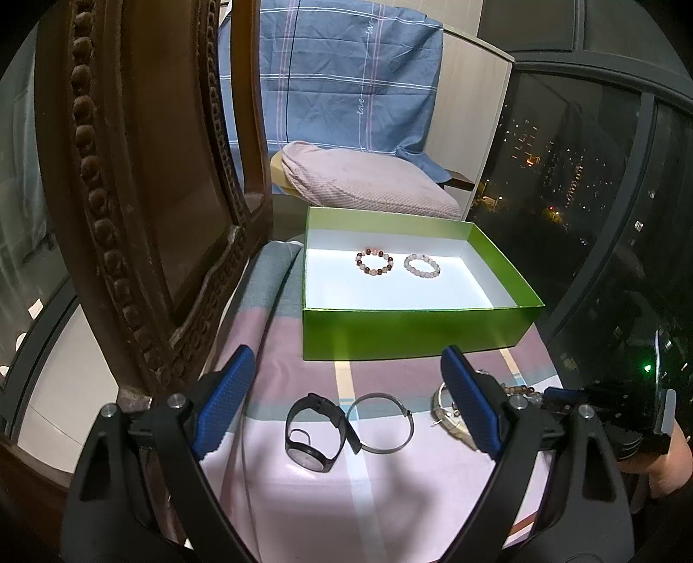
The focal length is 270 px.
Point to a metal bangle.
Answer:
[381,423]

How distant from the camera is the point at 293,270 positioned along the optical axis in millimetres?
349

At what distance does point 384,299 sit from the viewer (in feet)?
1.13

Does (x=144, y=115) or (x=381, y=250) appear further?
(x=381, y=250)

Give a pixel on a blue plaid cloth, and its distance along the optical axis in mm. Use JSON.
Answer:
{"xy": [347, 74], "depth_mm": 801}

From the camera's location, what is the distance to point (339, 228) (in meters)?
0.39

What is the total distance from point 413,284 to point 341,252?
120 mm

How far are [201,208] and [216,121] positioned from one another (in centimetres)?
7.6

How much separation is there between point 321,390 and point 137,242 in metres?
0.19

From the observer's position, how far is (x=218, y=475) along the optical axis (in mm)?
118

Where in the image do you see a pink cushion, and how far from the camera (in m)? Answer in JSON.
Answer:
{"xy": [367, 186], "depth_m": 0.455}

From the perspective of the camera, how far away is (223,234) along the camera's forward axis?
0.21 meters

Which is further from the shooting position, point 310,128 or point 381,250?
point 310,128

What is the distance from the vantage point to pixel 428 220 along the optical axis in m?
0.40

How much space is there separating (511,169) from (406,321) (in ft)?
3.70

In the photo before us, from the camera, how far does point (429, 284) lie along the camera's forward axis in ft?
1.23

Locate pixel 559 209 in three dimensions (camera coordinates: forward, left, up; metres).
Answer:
(0.706, -0.769, 0.237)

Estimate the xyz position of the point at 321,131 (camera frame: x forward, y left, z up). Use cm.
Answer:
(90.8, 9.5, 54.9)

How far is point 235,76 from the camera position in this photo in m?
0.22

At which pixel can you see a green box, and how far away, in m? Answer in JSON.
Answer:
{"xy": [416, 331], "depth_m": 0.239}

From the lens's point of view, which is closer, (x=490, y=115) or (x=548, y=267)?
(x=548, y=267)

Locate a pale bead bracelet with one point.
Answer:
[421, 265]

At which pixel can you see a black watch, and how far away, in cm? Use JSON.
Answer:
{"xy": [312, 433], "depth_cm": 19.2}
